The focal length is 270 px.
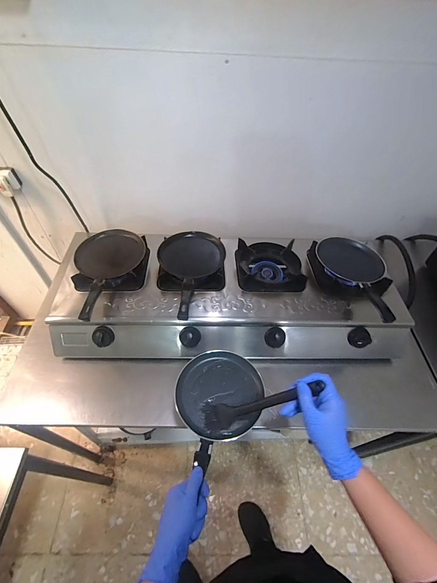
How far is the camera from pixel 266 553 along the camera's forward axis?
99.8 cm

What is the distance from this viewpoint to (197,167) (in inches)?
38.95

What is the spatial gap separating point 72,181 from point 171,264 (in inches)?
20.60

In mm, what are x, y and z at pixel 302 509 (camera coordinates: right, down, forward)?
(358, 935, 1149)

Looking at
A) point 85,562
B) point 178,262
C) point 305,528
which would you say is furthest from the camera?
point 305,528

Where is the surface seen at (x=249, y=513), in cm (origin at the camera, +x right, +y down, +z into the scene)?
(12.8, 92.4, 110.9)

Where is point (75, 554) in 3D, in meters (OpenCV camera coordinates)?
(-0.542, 0.999, 0.989)

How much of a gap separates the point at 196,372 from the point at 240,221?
70.2 cm

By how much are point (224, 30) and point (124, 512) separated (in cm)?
163.1

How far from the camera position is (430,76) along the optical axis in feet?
2.64

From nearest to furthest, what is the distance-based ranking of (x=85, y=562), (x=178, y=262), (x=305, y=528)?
(x=178, y=262) < (x=85, y=562) < (x=305, y=528)

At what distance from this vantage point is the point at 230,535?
107.0 cm

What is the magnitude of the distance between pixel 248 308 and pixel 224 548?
103.3 centimetres

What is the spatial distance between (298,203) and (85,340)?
911 mm

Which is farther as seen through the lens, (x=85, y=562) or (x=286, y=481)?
(x=286, y=481)

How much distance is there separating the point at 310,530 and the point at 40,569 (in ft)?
3.44

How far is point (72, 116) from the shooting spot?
0.80 metres

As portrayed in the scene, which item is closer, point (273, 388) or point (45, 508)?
point (273, 388)

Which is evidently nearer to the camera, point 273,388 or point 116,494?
point 273,388

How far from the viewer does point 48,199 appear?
1.01 m

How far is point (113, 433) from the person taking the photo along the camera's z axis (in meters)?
1.15

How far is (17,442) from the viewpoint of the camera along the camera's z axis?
4.001ft

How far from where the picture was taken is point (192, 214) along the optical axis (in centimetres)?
110.7
